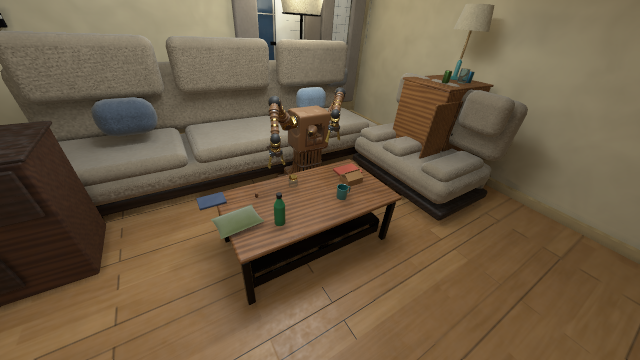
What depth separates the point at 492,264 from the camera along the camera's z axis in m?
1.987

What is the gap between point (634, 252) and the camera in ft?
6.892

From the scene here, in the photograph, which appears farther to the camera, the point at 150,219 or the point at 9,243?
the point at 150,219

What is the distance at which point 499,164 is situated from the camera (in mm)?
2954

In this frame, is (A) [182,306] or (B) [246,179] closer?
(A) [182,306]

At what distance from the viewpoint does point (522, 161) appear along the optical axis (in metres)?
2.747

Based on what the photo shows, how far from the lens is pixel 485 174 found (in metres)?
2.496

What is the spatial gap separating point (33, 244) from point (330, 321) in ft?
5.918

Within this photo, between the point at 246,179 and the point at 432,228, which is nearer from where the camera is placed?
the point at 432,228

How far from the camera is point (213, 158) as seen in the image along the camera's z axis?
2.288 m

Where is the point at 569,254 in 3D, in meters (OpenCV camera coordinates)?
(2.205, 0.658, 2.135)

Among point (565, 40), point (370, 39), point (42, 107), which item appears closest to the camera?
point (42, 107)

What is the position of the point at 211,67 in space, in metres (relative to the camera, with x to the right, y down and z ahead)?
(-1.097, -1.137, 2.442)

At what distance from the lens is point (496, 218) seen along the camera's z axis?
248.4 centimetres

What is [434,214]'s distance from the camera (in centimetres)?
230.7

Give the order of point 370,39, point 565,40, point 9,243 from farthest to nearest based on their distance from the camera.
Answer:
point 370,39, point 565,40, point 9,243

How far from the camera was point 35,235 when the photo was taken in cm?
137.9

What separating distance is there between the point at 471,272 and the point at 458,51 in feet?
8.724

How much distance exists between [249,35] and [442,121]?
265.7cm

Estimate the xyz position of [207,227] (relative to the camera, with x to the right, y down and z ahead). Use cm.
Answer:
(-98.9, 41.7, 212.3)

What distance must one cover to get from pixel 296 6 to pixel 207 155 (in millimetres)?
1954

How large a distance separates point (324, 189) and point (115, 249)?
5.532 ft

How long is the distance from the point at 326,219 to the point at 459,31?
2989 millimetres
